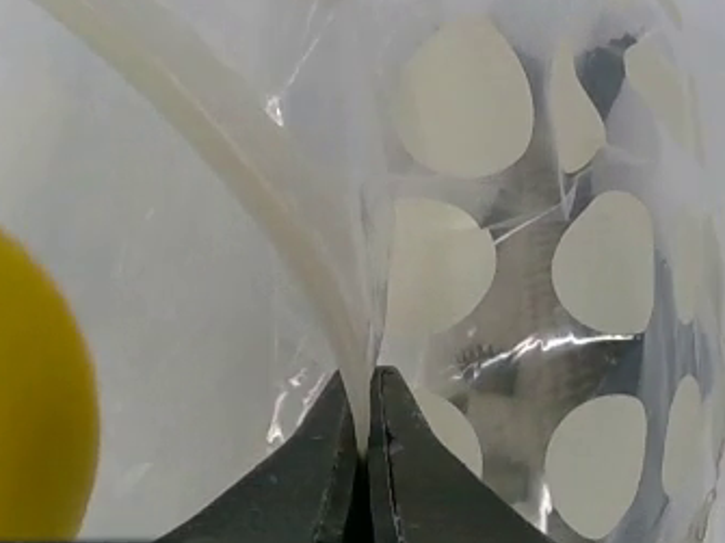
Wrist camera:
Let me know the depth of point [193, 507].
Approx. 29.7 cm
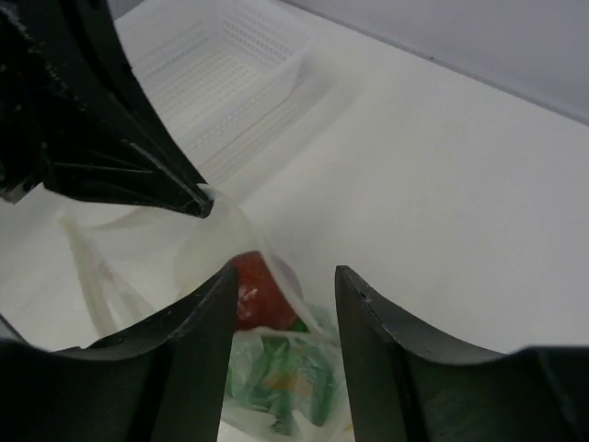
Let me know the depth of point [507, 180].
Approx. 49.6 cm
